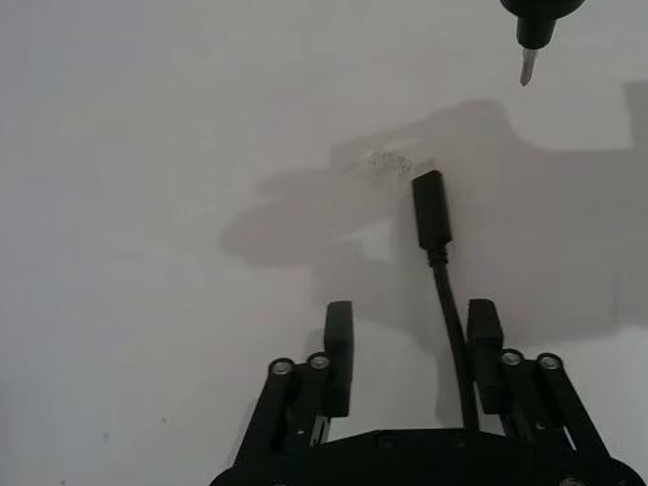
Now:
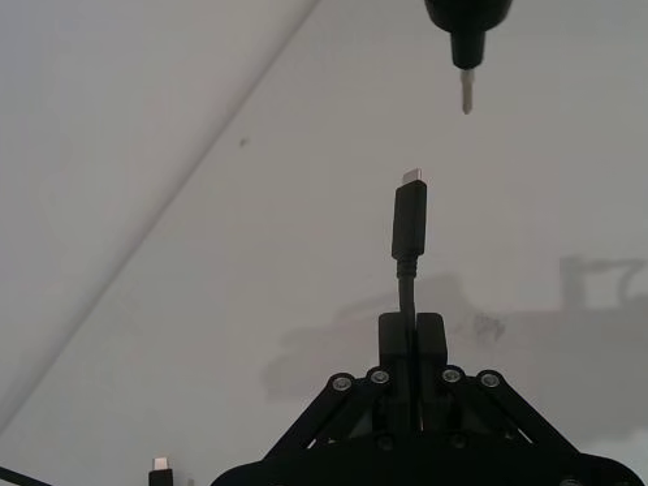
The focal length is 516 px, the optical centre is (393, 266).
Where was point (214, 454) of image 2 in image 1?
[6, 334]
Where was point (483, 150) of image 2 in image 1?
out of view
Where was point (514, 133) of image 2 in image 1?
out of view
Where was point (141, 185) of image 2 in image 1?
out of view
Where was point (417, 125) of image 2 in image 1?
out of view
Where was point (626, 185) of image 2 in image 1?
out of view
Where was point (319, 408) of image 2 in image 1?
on the gripper
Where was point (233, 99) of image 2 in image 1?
out of view
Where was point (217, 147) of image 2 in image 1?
out of view
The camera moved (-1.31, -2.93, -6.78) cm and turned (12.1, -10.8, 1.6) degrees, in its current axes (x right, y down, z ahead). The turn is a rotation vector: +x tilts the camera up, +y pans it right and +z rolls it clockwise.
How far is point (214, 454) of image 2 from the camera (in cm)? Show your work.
Match in image 1: (6, 334)
Lens distortion: small
Corrected for the turn = (6, 334) rotated by (-12.1, 10.8, -1.6) degrees = (129, 445)
Parallax in x = 129 - 214 = -85 px
Pixels from centre = 129 - 393 = -264 px
Depth = (focal length * move right - pixels from centre * move ahead) / parallax = (516 * (-1.31) - (-264) * (-6.78)) / (-85) = (-675.96 - 1789.92) / (-85) = -2465.88 / (-85) = 29.0 cm
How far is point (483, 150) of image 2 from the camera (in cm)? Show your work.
Match in image 1: out of view, so can't triangulate
Estimated depth ~ 33.7 cm
